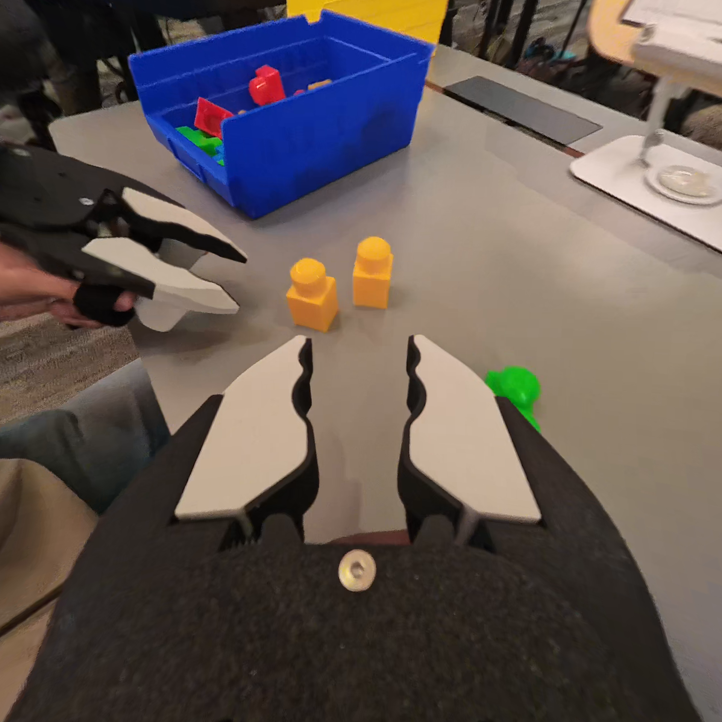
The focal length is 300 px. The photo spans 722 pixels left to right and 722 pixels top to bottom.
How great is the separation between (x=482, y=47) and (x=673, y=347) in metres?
1.256

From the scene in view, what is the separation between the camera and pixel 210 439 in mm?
77

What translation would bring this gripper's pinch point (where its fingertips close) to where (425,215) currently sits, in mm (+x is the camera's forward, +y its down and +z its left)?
(213, -162, -77)

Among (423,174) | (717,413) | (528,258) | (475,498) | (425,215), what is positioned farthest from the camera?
(423,174)

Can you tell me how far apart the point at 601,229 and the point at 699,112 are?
2998mm

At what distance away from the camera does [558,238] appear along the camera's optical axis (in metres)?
0.334

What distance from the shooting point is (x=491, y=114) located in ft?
1.637

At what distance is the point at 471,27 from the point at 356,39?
3870 mm

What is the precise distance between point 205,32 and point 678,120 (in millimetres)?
2202

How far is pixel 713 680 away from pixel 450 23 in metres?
1.589

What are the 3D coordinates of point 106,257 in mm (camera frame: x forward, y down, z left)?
(187, -64, 157)

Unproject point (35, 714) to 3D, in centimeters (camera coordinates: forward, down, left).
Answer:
(3.9, 4.5, 4.2)

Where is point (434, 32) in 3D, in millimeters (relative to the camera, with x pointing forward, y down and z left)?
(586, -635, -141)

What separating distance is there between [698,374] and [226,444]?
353mm

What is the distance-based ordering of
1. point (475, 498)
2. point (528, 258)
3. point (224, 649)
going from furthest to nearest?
point (528, 258) → point (475, 498) → point (224, 649)

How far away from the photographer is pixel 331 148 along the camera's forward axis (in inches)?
13.94

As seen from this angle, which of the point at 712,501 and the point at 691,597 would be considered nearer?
the point at 691,597

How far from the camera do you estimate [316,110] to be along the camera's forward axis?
1.010 feet

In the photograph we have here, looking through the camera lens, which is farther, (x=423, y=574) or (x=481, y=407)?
(x=481, y=407)

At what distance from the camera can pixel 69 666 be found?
43 millimetres

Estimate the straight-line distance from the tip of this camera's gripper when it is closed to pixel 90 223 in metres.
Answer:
0.192

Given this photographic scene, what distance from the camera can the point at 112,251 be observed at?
192 millimetres

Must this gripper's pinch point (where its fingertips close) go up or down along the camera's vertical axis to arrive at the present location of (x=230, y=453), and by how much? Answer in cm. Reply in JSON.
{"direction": "down", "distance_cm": 3.2}

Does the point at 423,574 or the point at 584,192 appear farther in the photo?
the point at 584,192

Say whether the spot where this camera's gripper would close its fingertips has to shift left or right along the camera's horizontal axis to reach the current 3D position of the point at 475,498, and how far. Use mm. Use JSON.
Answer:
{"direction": "right", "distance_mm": 25}

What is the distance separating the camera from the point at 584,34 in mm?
2711

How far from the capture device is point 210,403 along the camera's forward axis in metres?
0.089
